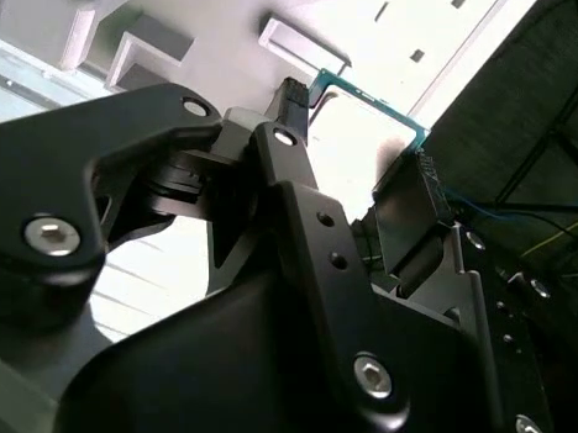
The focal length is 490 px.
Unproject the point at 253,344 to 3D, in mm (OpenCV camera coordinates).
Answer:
(-5, 19, 71)

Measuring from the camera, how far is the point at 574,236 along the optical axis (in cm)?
138.2

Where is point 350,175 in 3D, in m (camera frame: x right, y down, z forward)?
(0.020, -0.013, 0.158)

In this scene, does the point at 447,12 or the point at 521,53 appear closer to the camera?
the point at 447,12

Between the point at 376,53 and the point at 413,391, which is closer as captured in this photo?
the point at 413,391

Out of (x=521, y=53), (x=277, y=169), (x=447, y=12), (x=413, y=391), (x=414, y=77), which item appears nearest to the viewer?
(x=413, y=391)

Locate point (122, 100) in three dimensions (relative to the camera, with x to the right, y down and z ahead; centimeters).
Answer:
(-3.3, -2.3, 10.0)

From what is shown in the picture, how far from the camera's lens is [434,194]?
0.14 m

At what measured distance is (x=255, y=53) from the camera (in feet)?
1.03

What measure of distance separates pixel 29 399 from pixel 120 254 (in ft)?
1.24

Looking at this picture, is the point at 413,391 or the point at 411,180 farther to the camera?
the point at 411,180

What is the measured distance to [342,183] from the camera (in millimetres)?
159

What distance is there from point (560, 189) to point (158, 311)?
3.998 ft

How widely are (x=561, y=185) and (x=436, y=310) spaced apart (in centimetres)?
139.3

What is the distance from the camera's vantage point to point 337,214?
0.10 metres

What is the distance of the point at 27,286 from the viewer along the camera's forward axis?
2.46 inches

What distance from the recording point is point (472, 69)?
1.049 feet

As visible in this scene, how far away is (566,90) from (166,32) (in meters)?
1.17

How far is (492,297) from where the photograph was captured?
0.10 metres

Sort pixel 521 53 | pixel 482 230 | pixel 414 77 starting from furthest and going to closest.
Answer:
pixel 482 230
pixel 521 53
pixel 414 77

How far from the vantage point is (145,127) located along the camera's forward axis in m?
0.10

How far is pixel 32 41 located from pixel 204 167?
0.11 meters

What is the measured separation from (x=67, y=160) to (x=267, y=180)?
0.118ft
